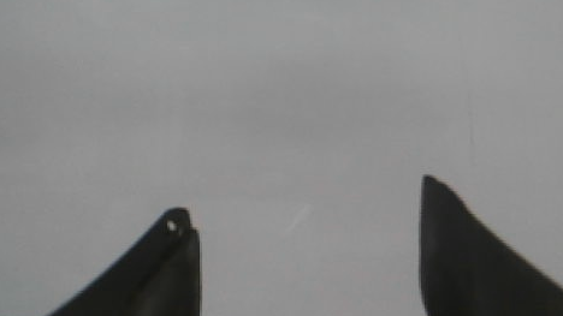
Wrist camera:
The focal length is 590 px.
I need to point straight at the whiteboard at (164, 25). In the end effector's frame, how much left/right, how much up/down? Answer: 9.0 centimetres to the left and 2.5 centimetres down
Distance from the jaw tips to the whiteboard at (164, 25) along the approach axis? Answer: 26.2 centimetres
